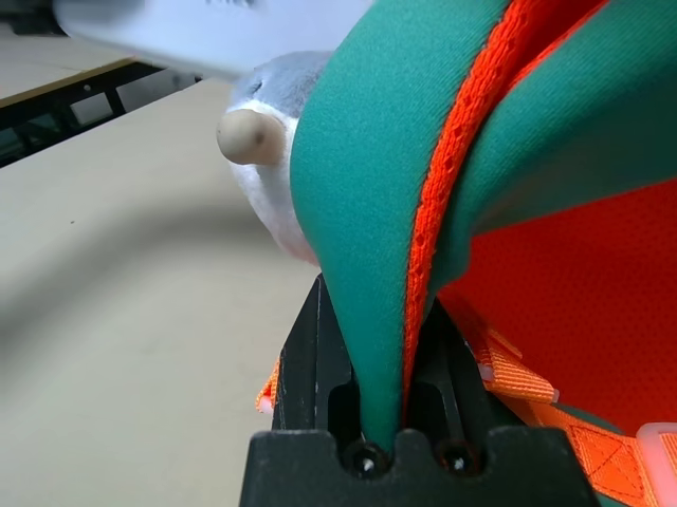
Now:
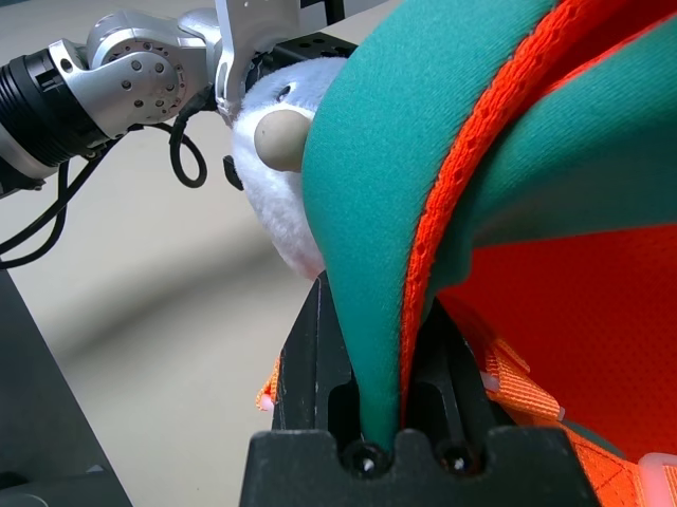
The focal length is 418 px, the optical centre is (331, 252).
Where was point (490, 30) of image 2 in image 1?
moved
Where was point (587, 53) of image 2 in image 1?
on the gripper
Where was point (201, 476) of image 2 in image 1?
out of view
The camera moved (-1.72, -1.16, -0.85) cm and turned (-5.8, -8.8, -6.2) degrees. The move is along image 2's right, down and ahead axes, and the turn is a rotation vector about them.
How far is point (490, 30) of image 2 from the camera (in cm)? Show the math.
Same point in image 1: it moved, so can't triangulate
Depth by eye ≈ 6.1 cm
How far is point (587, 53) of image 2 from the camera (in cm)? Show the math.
Same point in image 1: it moves with the camera, so can't triangulate
Depth by eye ≈ 6.1 cm
